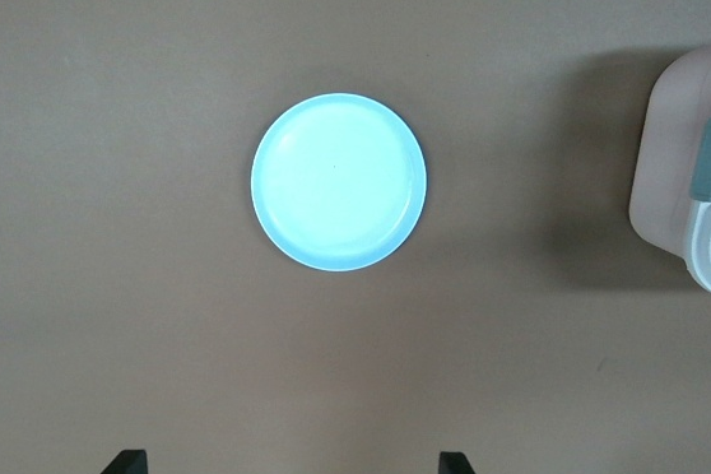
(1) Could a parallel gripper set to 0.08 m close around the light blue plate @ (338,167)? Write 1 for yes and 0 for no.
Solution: 0
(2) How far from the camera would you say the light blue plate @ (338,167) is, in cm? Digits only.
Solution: 53.0
